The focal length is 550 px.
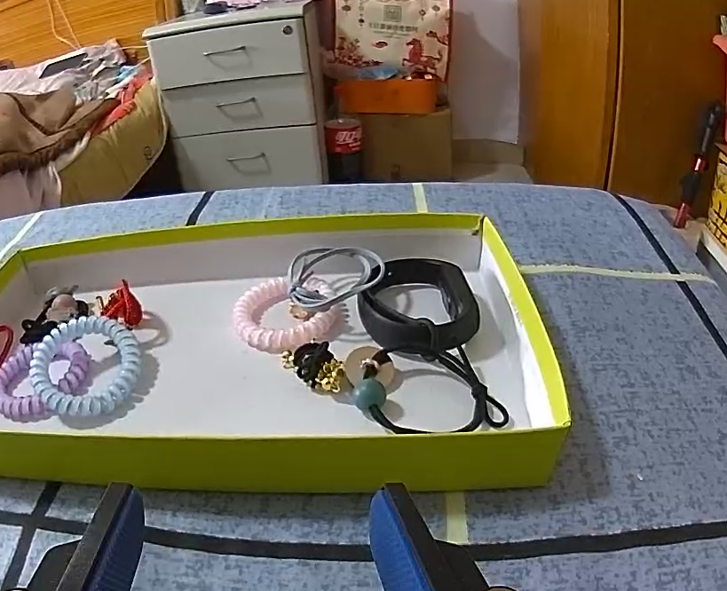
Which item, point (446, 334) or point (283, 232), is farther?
point (283, 232)

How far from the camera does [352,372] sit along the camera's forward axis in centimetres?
22.1

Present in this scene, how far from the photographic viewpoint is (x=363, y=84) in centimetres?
146.5

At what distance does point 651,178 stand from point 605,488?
0.967 m

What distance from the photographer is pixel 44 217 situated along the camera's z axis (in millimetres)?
396

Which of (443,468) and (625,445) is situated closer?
(443,468)

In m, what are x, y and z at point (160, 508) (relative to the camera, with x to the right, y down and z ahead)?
(-0.070, 0.075, 0.171)

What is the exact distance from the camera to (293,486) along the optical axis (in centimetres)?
17.7

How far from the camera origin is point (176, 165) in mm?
1360

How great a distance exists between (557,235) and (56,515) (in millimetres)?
307

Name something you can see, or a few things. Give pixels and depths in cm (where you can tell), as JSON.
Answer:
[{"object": "black beaded cord", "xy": [399, 395]}, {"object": "black wristband", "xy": [422, 302], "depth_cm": 27.2}, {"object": "pink coil band", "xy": [284, 315]}, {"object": "shallow lime-green box", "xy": [240, 461], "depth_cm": 16.8}, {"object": "blue coil band", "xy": [90, 368]}, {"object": "purple coil band", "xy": [18, 390]}]

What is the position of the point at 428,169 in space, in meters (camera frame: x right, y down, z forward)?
(0.203, -0.377, 1.617)

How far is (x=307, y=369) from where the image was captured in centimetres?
21.8

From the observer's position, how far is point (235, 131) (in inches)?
51.61

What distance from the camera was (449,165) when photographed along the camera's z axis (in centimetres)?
161.2

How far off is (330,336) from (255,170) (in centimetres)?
120.7

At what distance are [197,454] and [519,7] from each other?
1.684 m

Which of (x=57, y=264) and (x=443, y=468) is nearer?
(x=443, y=468)
